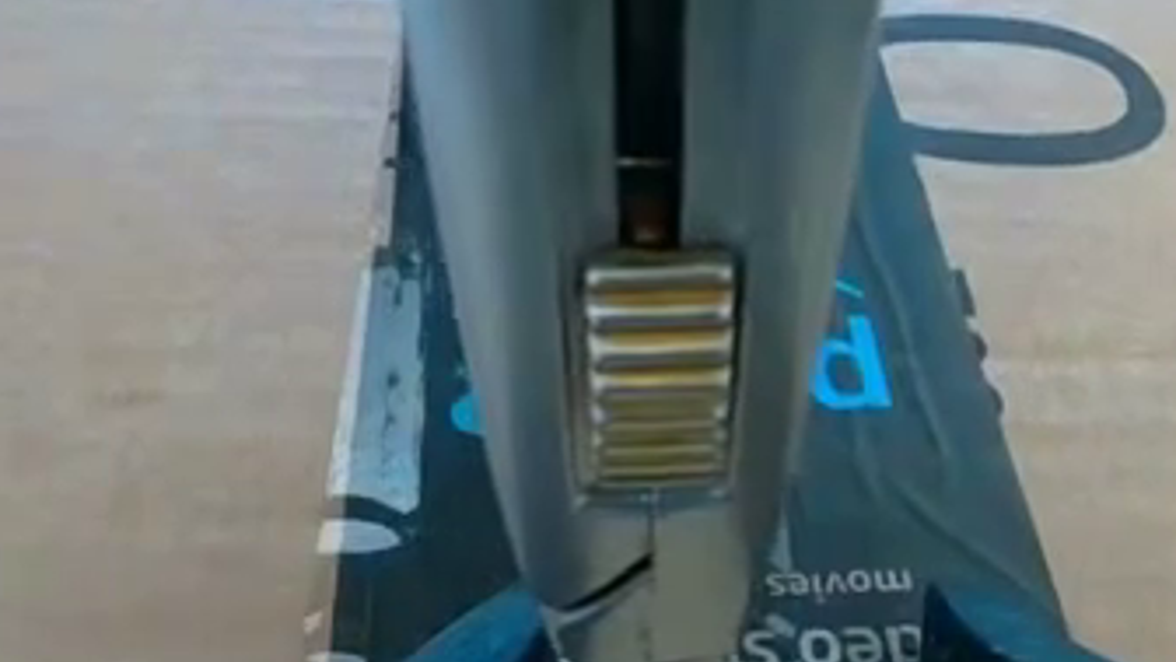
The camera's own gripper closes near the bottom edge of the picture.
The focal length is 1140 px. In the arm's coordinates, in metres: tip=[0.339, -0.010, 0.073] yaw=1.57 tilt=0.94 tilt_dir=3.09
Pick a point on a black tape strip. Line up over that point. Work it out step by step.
Black tape strip: at (897, 516)
Going straight down, the gripper lands at: (726, 652)
Error right in the picture ≈ 0.019 m
Error up in the picture ≈ 0.015 m
Picture right, in the arm's axes = (cos(yaw), sin(yaw)) = (cos(1.57), sin(1.57)) = (0.001, 1.000)
Picture up, in the arm's axes = (-sin(yaw), cos(yaw)) = (-1.000, 0.001)
Move = error right * picture right + error up * picture up = 0.019 * (0.001, 1.000) + 0.015 * (-1.000, 0.001) = (-0.015, 0.019) m
New position = tip + move = (0.339, -0.010) + (-0.015, 0.019) = (0.324, 0.009) m
Distance to move = sqrt((-0.015)^2 + 0.019^2) = 0.024 m
Lined up already (within 0.02 m)? 0.024 >= 0.02, so no
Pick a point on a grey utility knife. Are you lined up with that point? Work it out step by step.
Grey utility knife: at (649, 232)
Going straight down, the gripper lands at: (726, 652)
Error right in the picture ≈ -0.012 m
Error up in the picture ≈ 0.000 m
Picture right, in the arm's axes = (cos(yaw), sin(yaw)) = (cos(1.57), sin(1.57)) = (0.001, 1.000)
Picture up, in the arm's axes = (-sin(yaw), cos(yaw)) = (-1.000, 0.001)
Move = error right * picture right + error up * picture up = -0.012 * (0.001, 1.000) + 0.000 * (-1.000, 0.001) = (0.000, -0.012) m
New position = tip + move = (0.339, -0.010) + (0.000, -0.012) = (0.339, -0.022) m
Distance to move = sqrt(0.000^2 + (-0.012)^2) = 0.012 m
Lined up (within 0.02 m)? 0.012 < 0.02, so yes
